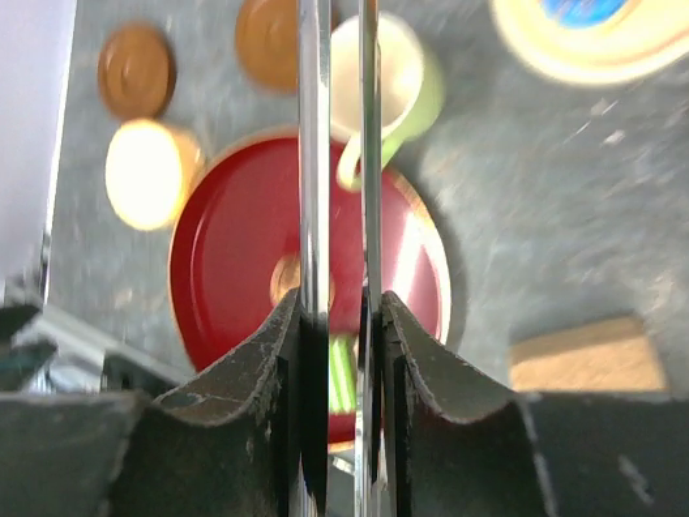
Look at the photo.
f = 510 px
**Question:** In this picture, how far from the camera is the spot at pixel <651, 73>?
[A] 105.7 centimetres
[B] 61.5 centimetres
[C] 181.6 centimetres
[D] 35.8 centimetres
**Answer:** D

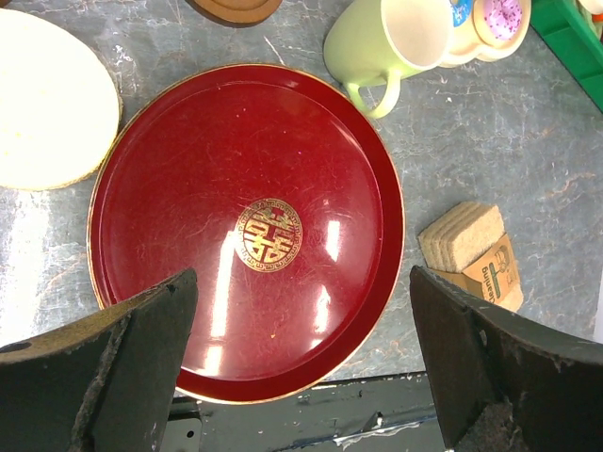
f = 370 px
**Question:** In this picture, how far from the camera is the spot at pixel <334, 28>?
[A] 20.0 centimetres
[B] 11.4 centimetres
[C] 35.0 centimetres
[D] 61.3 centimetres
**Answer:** C

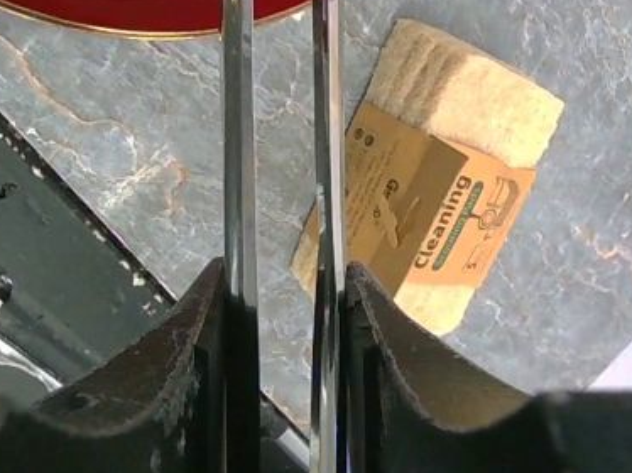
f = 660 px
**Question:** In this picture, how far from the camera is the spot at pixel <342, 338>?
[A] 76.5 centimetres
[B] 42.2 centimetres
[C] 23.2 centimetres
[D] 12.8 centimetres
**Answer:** D

